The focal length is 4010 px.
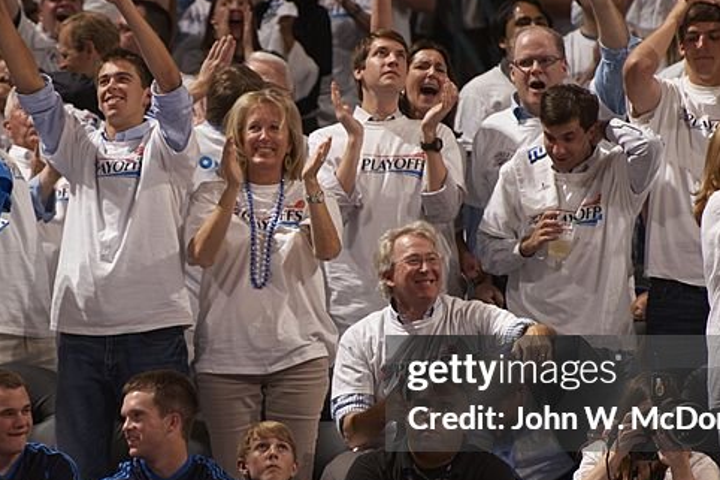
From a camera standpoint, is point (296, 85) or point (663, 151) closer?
point (663, 151)

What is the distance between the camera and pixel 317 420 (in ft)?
56.6

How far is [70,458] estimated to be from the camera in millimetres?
16881

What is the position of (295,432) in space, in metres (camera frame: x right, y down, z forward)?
(-0.28, 0.82, 17.08)

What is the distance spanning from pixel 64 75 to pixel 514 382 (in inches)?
157

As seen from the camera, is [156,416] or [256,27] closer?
[156,416]

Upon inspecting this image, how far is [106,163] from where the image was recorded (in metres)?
17.4

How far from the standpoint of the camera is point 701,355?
55.6 ft

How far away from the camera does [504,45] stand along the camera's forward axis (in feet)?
67.5

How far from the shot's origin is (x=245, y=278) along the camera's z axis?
56.6ft

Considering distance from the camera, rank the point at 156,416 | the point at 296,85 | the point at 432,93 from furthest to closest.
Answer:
1. the point at 296,85
2. the point at 432,93
3. the point at 156,416

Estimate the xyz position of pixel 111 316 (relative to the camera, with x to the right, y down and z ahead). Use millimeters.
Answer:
(-1060, 325, 17055)

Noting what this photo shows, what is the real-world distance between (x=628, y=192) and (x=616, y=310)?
601 millimetres

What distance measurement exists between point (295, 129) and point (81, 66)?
2154mm

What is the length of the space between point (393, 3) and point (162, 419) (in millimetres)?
8615

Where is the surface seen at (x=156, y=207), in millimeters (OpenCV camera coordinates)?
(-885, -143, 17387)

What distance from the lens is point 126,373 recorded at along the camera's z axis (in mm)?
17074

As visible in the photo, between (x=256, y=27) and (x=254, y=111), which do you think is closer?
(x=254, y=111)

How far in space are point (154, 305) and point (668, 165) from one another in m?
2.51

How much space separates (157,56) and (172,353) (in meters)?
1.28

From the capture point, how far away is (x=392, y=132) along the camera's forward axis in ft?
60.4

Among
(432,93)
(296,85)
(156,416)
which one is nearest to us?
(156,416)

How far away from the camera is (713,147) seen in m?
16.8
